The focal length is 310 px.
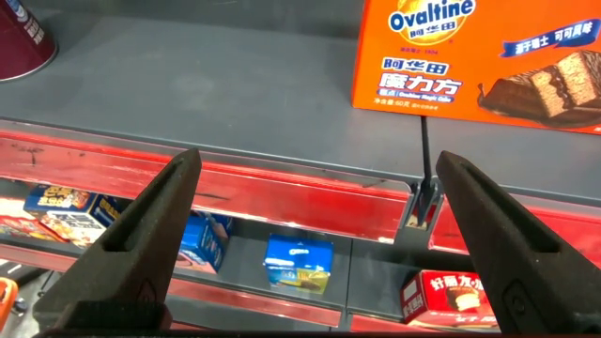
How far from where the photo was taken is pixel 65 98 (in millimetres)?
235

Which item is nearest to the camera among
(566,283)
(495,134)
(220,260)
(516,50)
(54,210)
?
(566,283)

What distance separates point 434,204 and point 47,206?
1.810 ft

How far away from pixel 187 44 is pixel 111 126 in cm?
10.1

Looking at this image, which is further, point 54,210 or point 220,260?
point 220,260

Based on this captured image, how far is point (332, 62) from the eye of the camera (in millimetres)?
255

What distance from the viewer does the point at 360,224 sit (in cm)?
21.1

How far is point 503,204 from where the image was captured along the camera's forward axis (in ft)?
0.303

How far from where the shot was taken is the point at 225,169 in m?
0.202

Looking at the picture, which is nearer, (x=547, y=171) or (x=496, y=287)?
(x=496, y=287)

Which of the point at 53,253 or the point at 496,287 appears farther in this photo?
the point at 53,253

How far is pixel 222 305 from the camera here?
2.022ft

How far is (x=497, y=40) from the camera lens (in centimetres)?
16.7

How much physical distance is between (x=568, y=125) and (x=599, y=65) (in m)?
0.047

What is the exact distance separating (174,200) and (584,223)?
221 millimetres

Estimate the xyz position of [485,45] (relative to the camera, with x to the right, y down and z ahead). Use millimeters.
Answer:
(105, -69, 171)

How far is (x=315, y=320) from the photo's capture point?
1.853 feet

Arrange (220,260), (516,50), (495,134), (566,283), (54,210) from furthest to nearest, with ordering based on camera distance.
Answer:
1. (220,260)
2. (54,210)
3. (495,134)
4. (516,50)
5. (566,283)

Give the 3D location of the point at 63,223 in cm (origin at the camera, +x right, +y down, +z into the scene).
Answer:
(-39.2, 9.4, 51.1)

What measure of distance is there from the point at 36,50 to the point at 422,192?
0.315 m

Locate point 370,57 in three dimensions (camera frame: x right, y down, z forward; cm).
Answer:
(4.5, -6.9, 19.1)

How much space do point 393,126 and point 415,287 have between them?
0.364 m

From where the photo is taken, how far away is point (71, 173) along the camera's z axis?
227 millimetres
